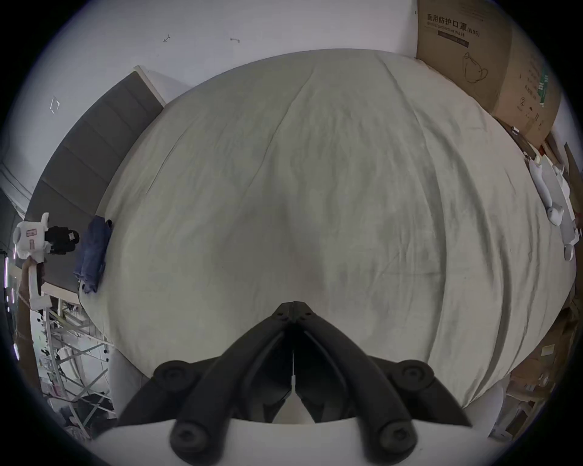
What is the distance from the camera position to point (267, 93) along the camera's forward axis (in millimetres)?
306

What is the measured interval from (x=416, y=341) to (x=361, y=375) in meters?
0.118

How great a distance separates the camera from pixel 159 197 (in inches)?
9.73

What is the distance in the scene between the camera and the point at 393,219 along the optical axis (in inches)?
5.80

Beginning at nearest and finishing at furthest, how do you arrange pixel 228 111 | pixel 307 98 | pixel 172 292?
1. pixel 172 292
2. pixel 307 98
3. pixel 228 111

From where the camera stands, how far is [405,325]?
4.47 inches

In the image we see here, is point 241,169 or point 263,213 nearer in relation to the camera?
point 263,213

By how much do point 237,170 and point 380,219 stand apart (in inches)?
7.33

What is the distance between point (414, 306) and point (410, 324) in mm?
17

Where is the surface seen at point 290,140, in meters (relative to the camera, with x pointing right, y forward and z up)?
(-0.001, 0.217, 0.130)

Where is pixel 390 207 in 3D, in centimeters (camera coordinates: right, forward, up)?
(9.8, 15.2, 2.5)

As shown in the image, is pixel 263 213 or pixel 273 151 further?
pixel 273 151

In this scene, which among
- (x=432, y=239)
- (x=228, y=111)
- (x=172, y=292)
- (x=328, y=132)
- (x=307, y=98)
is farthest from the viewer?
(x=228, y=111)

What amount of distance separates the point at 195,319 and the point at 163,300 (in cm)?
6.4

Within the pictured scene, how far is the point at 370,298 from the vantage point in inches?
5.15

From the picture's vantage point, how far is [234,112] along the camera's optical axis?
297 millimetres

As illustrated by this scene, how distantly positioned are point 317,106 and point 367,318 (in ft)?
1.028

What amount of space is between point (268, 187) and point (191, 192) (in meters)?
0.128

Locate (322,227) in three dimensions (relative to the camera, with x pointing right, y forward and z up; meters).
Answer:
(0.029, 0.161, 0.006)

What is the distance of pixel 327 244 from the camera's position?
155 millimetres

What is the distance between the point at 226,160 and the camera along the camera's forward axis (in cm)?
23.1

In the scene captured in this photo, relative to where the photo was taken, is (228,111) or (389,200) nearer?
(389,200)

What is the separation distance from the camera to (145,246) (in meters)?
0.211
